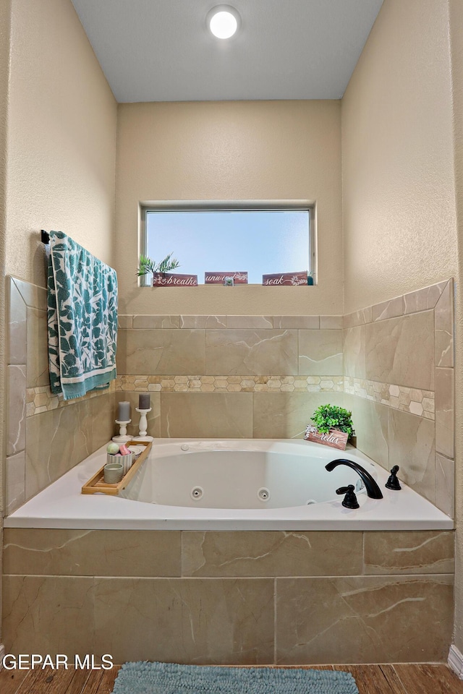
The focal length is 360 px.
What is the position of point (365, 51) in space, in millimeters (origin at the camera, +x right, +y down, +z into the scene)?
(721, -1587, 1908)

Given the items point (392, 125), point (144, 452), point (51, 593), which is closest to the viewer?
point (51, 593)

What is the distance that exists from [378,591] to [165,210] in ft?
7.74

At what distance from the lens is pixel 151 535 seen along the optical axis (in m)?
1.19

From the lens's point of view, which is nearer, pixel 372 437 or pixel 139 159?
pixel 372 437

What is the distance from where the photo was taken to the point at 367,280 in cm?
193

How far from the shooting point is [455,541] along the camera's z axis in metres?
1.19

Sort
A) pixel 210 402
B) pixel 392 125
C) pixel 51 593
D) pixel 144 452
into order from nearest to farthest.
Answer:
pixel 51 593, pixel 392 125, pixel 144 452, pixel 210 402

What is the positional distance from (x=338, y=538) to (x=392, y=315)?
38.3 inches

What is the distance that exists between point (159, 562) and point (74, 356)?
0.85 meters

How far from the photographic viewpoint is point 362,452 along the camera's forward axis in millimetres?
1984

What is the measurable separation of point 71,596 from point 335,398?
169cm

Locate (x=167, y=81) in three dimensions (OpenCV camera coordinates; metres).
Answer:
(-0.39, -1.61, 2.16)

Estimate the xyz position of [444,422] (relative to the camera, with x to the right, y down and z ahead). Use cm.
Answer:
(74, 26, 124)

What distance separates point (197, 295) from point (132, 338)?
508mm

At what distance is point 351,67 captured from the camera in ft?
6.77

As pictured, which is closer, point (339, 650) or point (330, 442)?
point (339, 650)

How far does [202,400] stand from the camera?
2.28 meters

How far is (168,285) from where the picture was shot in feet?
7.69

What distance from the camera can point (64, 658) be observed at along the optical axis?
1.18 meters

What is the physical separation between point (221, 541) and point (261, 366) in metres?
1.23

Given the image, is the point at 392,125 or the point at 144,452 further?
the point at 144,452

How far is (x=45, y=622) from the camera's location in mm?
1185
